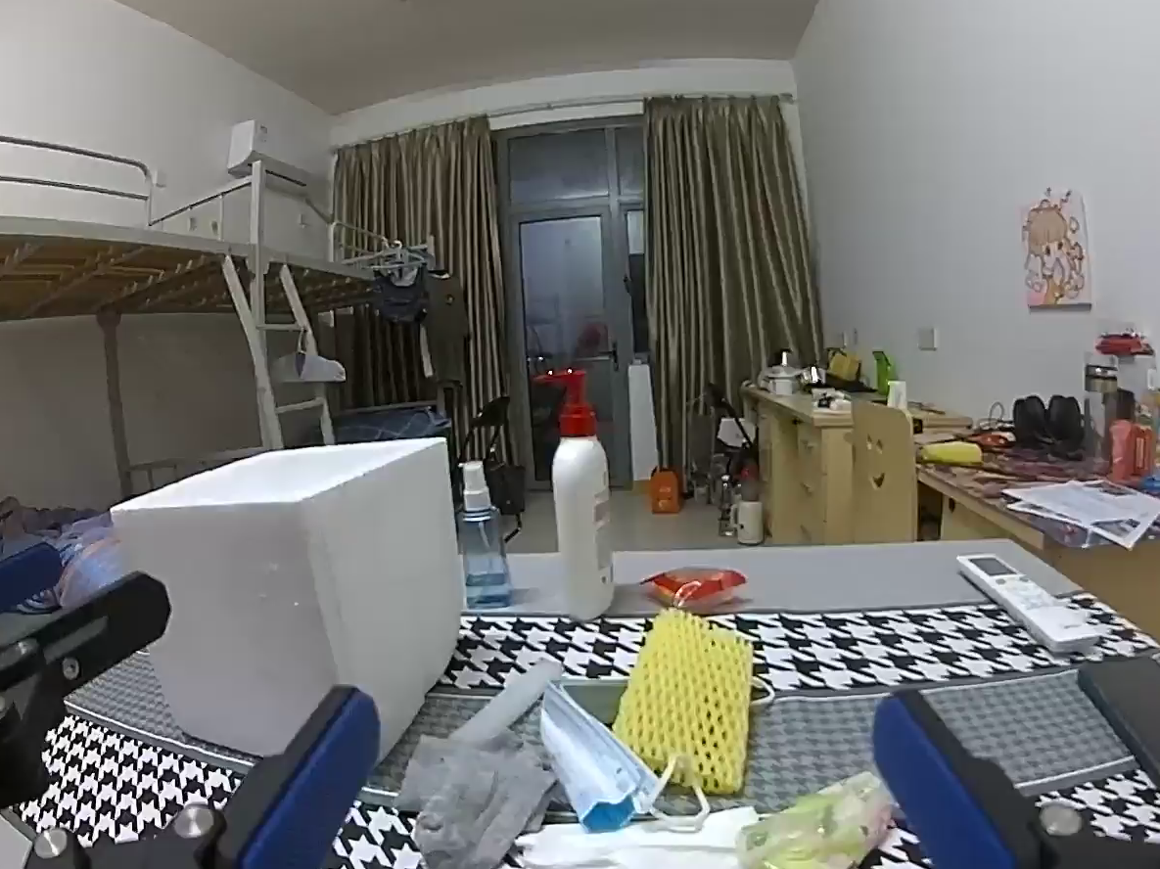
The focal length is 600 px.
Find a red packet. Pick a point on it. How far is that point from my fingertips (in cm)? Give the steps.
Where the fingertips would meet: at (630, 686), depth ≈ 12.9 cm
Red packet: at (695, 584), depth ≈ 49.5 cm
Forward = object depth - fingertip depth = 49.5 - 12.9 = 36.6 cm
Right of the fingertips ≈ 5.7 cm
Down from the fingertips ≈ 1.7 cm
Straight-line distance = √(forward² + right² + down²) = √(36.6² + 5.7² + 1.7²) = 37.1 cm
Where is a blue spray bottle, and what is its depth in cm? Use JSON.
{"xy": [483, 540], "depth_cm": 51.7}
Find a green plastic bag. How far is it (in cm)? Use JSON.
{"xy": [811, 844], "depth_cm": 20.0}
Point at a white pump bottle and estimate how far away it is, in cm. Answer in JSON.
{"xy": [582, 511], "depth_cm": 46.8}
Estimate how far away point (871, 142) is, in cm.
227.8
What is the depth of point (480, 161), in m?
3.54
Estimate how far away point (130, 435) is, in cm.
206.5
